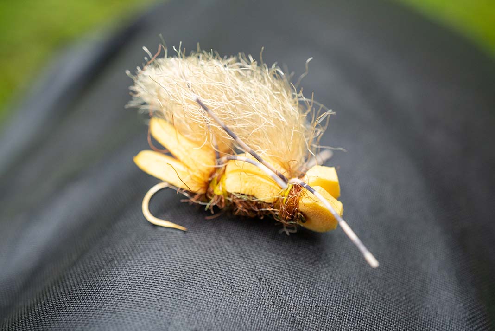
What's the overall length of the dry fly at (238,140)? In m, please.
0.032
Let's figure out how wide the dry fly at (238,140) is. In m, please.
0.019
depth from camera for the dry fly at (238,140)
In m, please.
0.052
